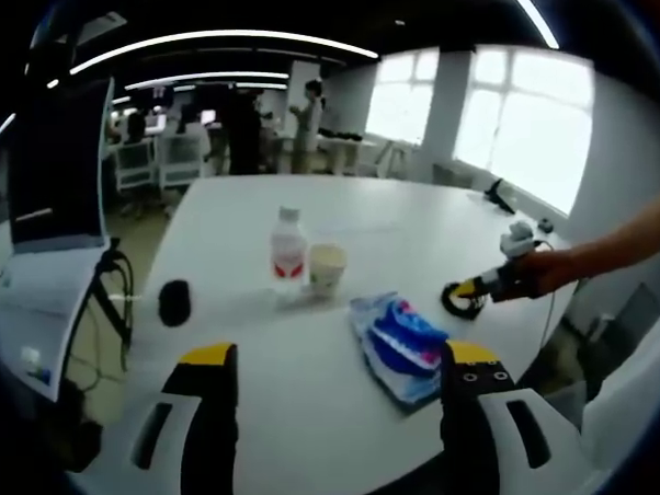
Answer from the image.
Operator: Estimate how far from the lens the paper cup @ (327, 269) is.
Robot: 38.8 cm.
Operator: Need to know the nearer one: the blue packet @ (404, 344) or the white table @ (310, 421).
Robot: The white table.
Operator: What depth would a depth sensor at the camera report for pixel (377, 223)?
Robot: 75.1 cm.
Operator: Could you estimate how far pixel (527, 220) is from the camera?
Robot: 128.0 cm.
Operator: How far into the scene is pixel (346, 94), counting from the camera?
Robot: 495.3 cm.
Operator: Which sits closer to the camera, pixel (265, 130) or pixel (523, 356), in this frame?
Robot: Pixel (523, 356).
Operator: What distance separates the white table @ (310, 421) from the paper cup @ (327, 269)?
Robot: 23.9 cm.
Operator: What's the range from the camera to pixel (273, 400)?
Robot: 24.9 cm.
